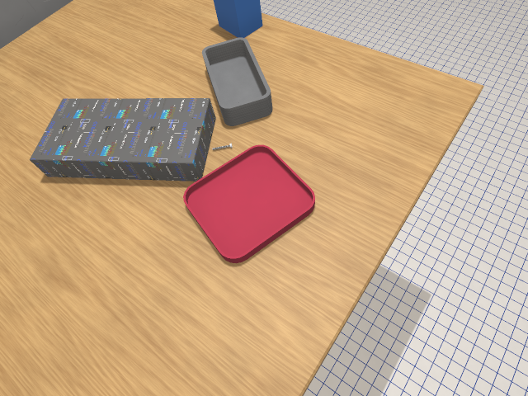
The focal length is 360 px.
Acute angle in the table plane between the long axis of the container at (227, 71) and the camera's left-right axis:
73 deg
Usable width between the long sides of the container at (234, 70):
0.057 m
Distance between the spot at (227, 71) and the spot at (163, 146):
0.174 m
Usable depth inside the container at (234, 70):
0.027 m
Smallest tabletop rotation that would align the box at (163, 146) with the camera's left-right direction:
6 deg
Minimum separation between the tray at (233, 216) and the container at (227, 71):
0.052 m
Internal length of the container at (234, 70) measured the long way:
0.122 m
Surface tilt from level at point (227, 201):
0 deg
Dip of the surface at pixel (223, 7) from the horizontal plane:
90 deg
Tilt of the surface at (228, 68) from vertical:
90 deg
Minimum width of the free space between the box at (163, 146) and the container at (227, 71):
0.009 m
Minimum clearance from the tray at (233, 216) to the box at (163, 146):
0.005 m
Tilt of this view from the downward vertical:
32 deg
